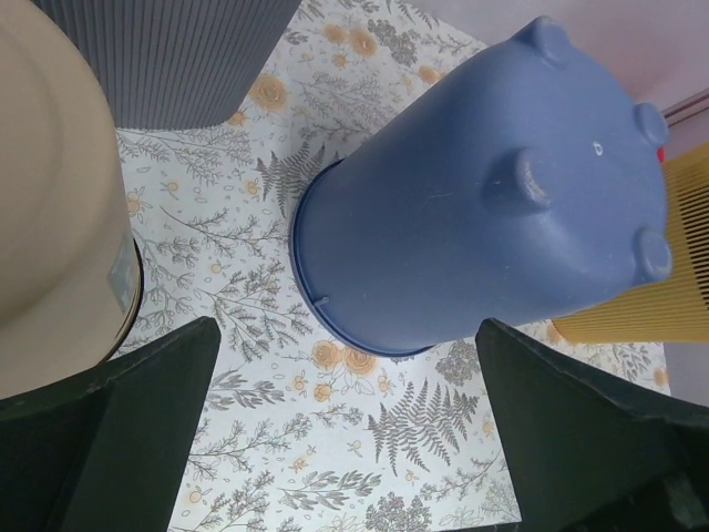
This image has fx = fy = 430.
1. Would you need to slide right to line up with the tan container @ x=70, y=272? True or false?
False
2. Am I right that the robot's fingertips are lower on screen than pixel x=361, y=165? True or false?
True
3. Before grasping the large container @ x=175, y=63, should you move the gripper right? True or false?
False
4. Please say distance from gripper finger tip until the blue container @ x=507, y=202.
About 141 mm
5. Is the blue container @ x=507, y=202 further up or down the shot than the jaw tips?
Up
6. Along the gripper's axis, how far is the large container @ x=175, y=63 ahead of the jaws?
About 248 mm
